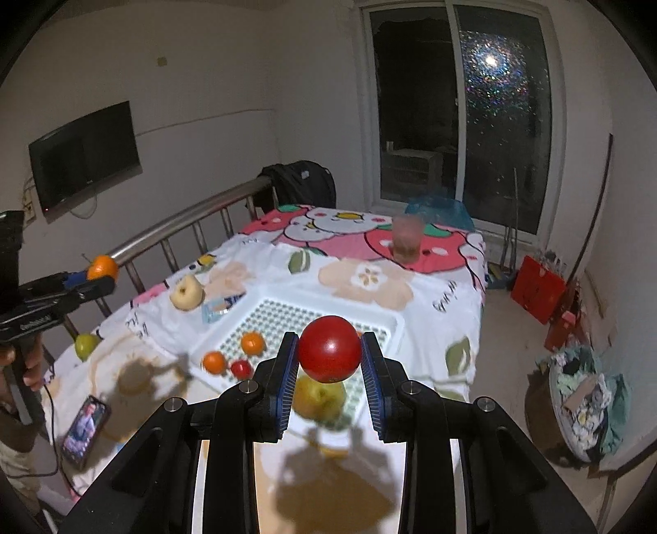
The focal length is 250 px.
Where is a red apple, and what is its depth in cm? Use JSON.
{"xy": [329, 348], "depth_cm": 10.7}
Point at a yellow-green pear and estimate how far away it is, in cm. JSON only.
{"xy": [321, 396], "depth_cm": 26.5}
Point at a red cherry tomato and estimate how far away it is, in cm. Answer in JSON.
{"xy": [241, 368], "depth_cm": 34.9}
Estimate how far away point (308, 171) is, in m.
1.153
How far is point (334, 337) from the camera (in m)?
0.110
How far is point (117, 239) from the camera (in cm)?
126.4
